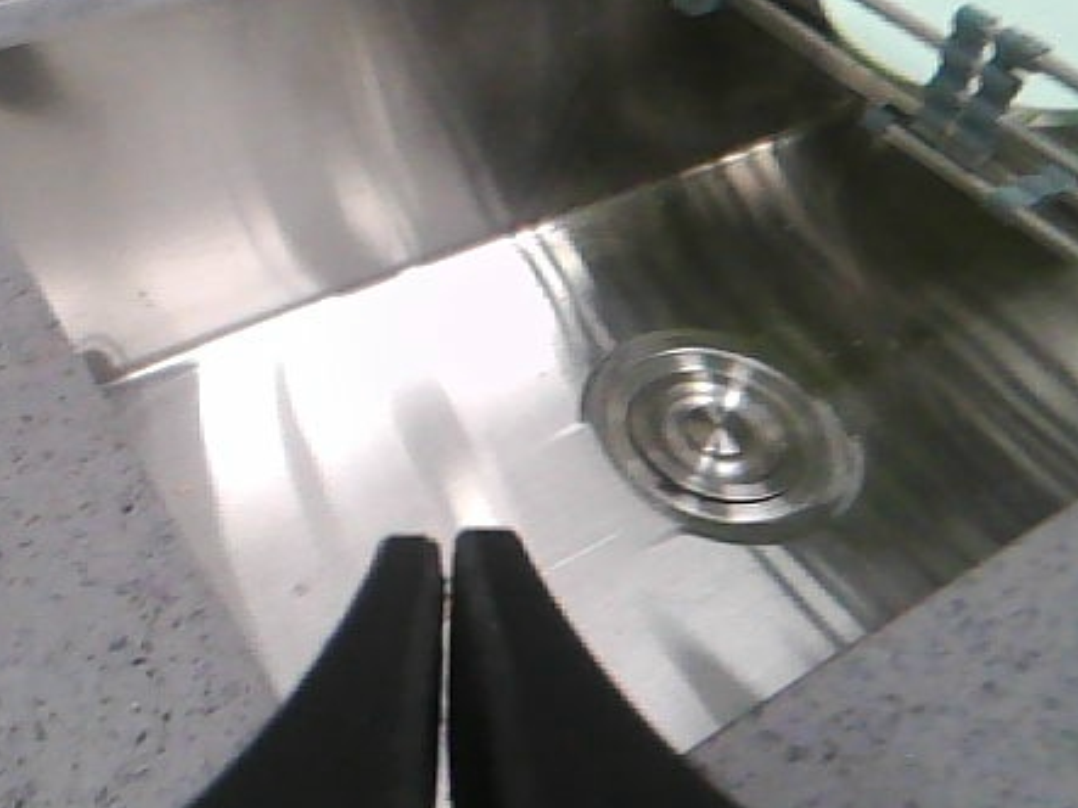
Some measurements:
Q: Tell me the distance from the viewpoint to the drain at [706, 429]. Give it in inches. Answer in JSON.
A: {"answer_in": 23.4}
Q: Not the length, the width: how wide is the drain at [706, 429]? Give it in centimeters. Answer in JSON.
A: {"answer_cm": 13.3}
